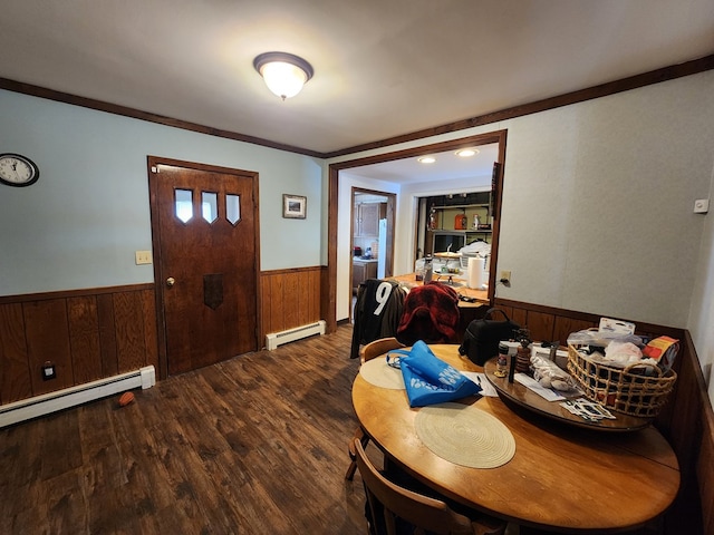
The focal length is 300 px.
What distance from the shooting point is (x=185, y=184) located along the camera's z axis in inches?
110

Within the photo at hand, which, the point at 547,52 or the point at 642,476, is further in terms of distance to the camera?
the point at 547,52

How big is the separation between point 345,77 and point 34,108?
7.15 feet

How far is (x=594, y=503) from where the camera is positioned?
77 cm

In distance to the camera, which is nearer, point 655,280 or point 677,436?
point 677,436

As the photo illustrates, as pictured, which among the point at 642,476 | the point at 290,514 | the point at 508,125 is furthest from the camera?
the point at 508,125

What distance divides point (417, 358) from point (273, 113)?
2.25 meters

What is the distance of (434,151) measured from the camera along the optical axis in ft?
9.16

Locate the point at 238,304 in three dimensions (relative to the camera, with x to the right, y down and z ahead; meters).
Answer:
(-1.29, 0.40, 3.25)

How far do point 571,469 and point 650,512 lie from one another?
0.55 feet

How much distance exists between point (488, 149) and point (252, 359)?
10.9 feet

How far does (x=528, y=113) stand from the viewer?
2.18m

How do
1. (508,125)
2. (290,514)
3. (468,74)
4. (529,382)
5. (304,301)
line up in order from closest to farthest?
(529,382)
(290,514)
(468,74)
(508,125)
(304,301)

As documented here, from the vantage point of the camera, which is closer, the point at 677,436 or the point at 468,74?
the point at 677,436

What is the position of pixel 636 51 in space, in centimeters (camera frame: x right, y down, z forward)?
(144, -111, 154)

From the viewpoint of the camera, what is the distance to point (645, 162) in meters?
1.76

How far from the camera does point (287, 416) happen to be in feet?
7.50

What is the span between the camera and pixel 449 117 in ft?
8.22

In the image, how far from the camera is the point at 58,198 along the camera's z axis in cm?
221

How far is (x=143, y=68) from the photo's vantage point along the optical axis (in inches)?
71.3

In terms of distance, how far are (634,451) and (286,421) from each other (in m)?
1.97

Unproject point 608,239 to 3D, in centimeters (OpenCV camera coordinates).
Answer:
(160, -18, 191)

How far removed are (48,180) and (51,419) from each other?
175 centimetres
